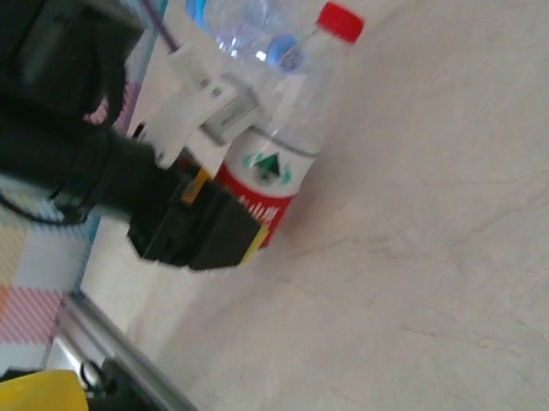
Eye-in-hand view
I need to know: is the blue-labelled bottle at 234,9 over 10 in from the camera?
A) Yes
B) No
A) Yes
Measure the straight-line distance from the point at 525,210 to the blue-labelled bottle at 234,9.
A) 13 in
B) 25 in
A) 13 in
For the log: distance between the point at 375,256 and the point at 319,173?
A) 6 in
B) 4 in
B) 4 in
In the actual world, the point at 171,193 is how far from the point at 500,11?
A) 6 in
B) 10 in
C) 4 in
B) 10 in
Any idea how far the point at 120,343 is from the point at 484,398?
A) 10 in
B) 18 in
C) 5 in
B) 18 in
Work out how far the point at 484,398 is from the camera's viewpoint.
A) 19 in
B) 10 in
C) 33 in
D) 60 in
B) 10 in
